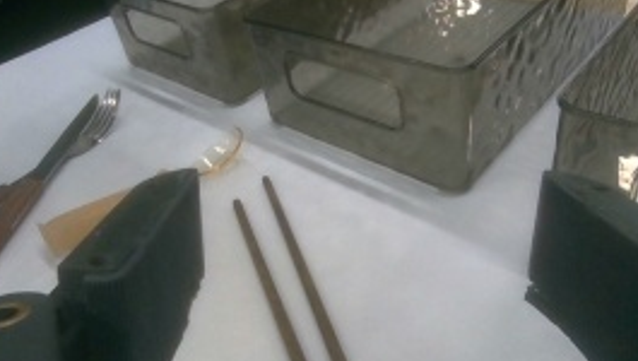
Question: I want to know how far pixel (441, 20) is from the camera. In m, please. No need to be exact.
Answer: Depth: 0.44 m.

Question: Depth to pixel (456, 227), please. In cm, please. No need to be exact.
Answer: Close to 26 cm.

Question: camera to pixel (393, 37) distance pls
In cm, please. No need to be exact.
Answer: Estimated at 43 cm.

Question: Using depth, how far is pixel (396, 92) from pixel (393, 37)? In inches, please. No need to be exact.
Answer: About 7 in.

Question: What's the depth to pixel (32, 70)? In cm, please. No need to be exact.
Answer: Around 49 cm.

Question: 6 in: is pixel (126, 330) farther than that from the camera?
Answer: no

